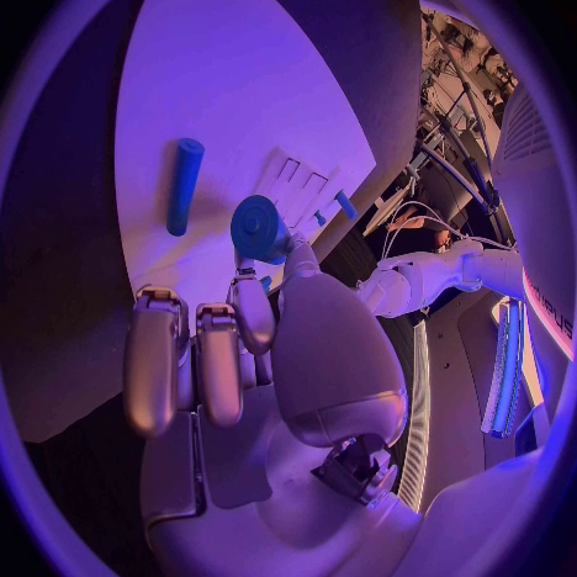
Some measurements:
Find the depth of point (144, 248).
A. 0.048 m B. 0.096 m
B
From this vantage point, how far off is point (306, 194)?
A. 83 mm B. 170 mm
B
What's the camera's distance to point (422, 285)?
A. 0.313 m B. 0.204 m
A
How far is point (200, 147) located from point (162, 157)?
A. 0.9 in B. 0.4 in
A
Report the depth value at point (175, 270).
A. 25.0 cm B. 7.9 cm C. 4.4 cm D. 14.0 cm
D
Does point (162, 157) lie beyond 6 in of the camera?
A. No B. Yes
A
